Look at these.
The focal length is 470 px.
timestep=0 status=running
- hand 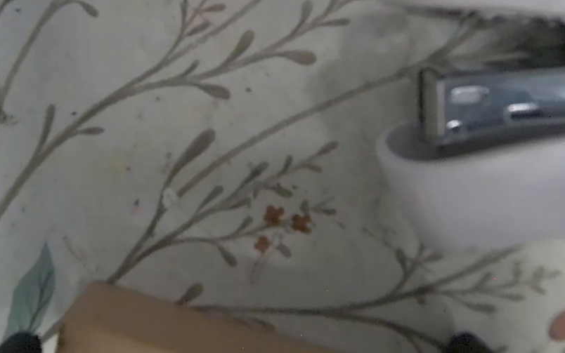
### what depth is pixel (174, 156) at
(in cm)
Pixel (174, 156) sits about 9.8 cm away.

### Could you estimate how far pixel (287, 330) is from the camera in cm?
The camera is 10.7 cm from pixel (287, 330).

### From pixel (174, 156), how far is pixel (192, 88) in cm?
About 1.4 cm, straight-line.

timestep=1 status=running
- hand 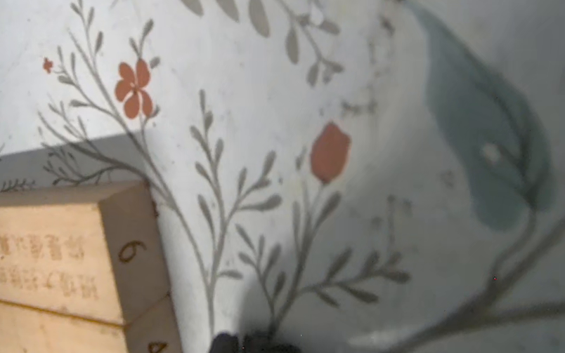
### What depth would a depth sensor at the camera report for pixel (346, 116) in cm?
About 7.7 cm.

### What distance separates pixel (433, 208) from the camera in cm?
Close to 7.5 cm.

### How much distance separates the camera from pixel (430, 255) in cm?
Somewhere near 7.7 cm.

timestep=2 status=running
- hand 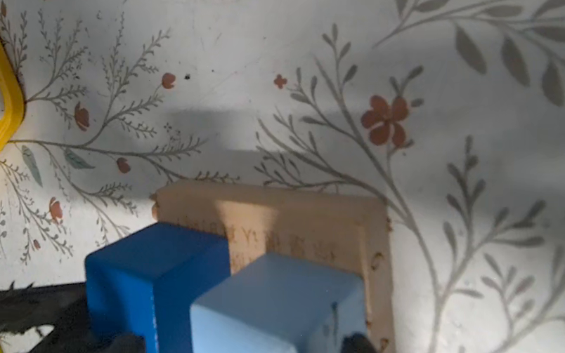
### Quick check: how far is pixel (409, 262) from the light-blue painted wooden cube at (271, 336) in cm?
That's roughly 4.6 cm.

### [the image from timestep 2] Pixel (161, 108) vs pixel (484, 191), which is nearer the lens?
The closer one is pixel (484, 191).

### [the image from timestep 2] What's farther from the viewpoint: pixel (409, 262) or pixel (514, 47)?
Pixel (409, 262) is deeper.

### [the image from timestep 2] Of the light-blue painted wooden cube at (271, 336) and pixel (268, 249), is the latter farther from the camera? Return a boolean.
True

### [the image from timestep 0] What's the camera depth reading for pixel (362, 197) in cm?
That's 9.8 cm.

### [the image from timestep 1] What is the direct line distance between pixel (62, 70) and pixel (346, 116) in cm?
Estimated: 7.7 cm.

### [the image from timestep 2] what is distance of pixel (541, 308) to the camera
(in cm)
About 11.5 cm.

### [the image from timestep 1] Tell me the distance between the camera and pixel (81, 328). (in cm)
About 11.0 cm.

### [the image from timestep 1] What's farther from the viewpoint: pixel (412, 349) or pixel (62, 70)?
Probably pixel (62, 70).

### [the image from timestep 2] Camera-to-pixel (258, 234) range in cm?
Estimated at 13.8 cm.

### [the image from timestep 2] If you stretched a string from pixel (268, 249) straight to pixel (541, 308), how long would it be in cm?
Approximately 6.5 cm.

